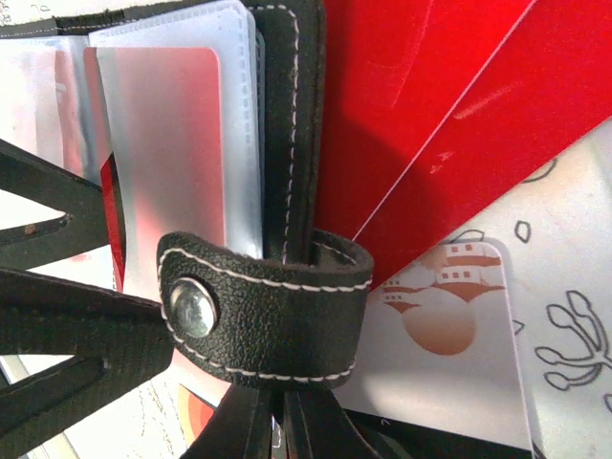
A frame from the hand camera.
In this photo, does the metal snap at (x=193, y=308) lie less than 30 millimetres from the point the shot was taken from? no
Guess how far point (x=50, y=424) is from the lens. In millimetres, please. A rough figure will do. 72 millimetres
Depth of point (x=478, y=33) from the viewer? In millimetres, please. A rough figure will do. 58 millimetres
